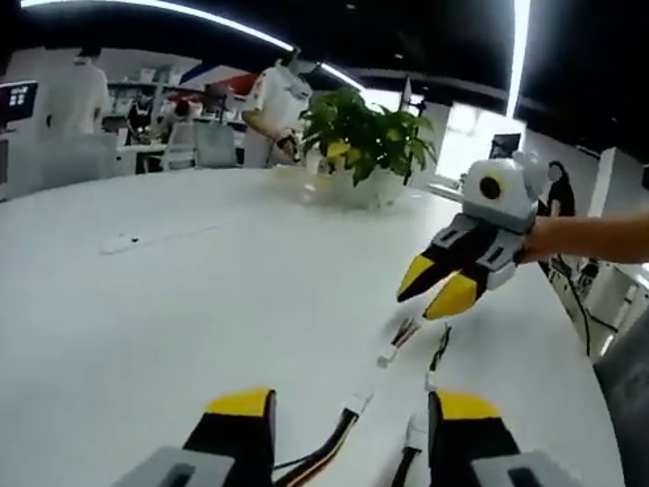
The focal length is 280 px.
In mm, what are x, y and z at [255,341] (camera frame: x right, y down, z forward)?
(-53, 72, 195)

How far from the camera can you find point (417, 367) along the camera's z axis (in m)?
0.19

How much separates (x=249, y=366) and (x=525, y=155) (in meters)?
0.31

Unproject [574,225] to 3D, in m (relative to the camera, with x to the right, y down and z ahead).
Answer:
(0.293, -0.029, 0.230)

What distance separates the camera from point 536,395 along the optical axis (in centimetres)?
15.8

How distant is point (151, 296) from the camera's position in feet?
0.71

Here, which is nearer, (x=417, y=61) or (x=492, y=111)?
(x=417, y=61)

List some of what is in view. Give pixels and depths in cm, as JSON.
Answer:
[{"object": "potted plant", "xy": [362, 147], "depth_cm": 63.2}, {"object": "small white connector", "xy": [359, 404], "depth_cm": 15.2}, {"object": "white tabletop", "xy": [135, 318], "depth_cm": 18.3}]

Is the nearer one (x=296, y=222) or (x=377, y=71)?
(x=296, y=222)

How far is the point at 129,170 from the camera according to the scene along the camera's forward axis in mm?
2214

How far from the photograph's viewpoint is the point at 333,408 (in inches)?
5.79

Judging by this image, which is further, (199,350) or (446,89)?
(446,89)

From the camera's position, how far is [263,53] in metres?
4.72

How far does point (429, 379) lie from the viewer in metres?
0.18

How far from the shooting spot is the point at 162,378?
0.14 m

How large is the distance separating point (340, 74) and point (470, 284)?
20.216 feet

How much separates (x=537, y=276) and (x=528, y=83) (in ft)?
14.40

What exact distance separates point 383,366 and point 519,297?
0.31 m
